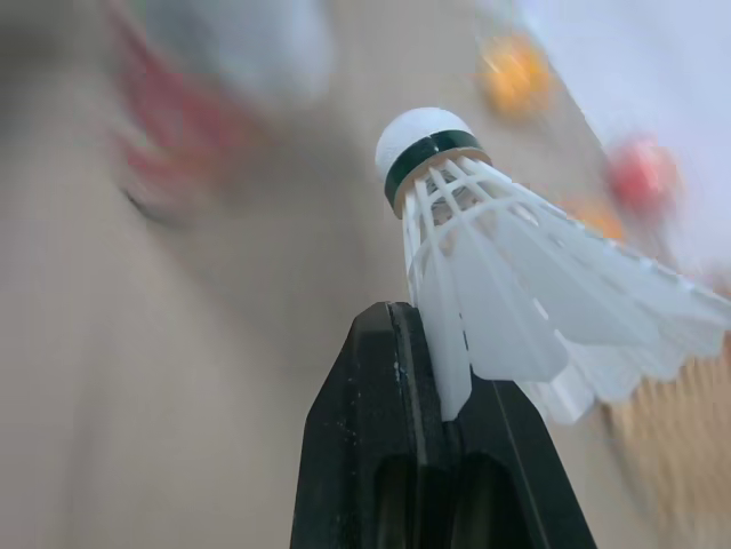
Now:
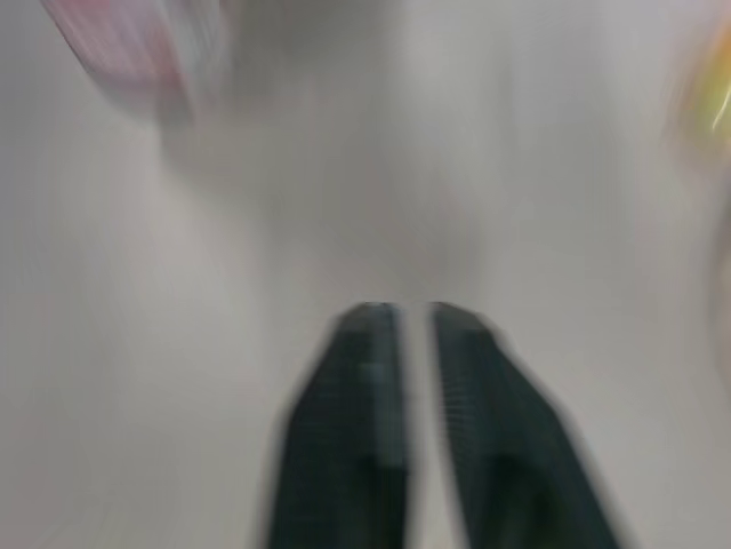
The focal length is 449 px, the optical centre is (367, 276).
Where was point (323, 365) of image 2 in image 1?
on the gripper
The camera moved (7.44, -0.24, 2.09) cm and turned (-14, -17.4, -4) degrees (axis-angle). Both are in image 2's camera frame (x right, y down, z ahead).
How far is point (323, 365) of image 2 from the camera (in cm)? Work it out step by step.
Match in image 1: it moves with the camera, so can't triangulate
Depth ~ 7.0 cm
